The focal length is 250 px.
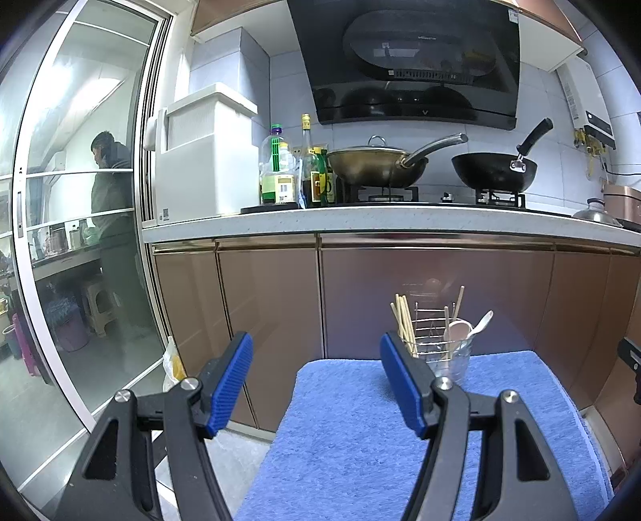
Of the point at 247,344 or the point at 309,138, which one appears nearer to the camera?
the point at 247,344

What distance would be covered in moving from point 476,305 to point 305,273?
0.381m

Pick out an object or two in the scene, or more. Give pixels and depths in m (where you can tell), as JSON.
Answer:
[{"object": "clear glass cup", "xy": [452, 358]}, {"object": "blue towel", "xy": [361, 420], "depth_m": 0.360}, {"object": "glass sliding door", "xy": [80, 241]}, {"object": "wire utensil holder", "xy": [430, 335]}]

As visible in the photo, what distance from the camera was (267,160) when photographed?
68.4 cm

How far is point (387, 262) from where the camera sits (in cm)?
47.2

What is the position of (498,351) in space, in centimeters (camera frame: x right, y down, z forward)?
(44.2, 19.8, 45.6)

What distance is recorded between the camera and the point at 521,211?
0.365 m

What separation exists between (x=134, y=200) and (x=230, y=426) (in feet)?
3.120

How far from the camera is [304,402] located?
0.415 m

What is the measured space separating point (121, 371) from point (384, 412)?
3.086ft

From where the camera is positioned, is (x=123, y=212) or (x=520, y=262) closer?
(x=520, y=262)

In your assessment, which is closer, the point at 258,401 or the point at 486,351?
the point at 486,351

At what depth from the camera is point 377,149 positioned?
56.6cm

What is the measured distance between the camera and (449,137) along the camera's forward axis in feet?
1.312

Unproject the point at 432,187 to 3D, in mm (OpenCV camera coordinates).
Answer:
(478, -340, 901)

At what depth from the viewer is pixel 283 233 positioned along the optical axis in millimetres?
510

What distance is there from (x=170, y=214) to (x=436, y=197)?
3.179 feet

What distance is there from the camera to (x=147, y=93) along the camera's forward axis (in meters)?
0.639
